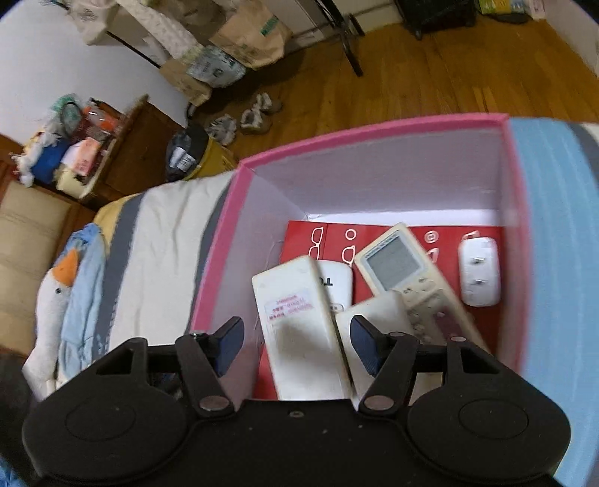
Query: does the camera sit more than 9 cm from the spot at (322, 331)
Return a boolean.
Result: True
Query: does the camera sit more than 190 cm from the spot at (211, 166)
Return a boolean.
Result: False
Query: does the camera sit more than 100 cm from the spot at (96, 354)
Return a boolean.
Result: False
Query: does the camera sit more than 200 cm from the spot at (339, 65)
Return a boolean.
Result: False
